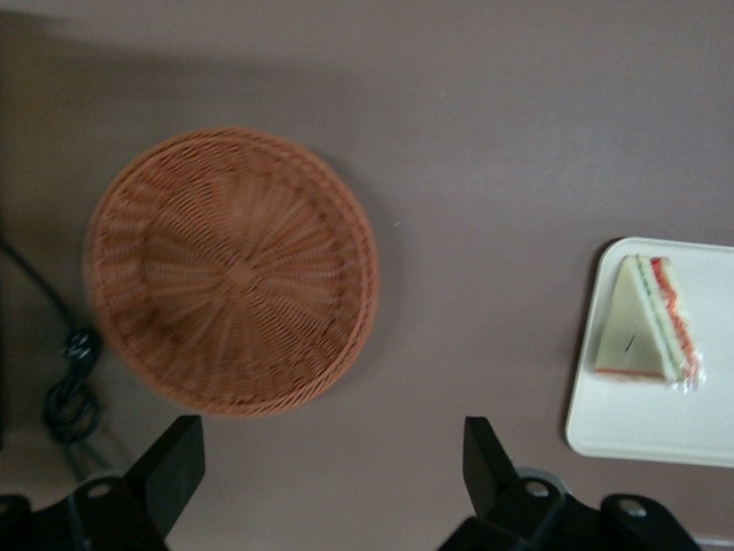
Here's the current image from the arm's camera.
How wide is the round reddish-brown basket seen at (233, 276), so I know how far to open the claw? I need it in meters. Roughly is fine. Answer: 0.29m
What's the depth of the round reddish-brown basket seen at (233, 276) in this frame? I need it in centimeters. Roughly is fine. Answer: 48cm
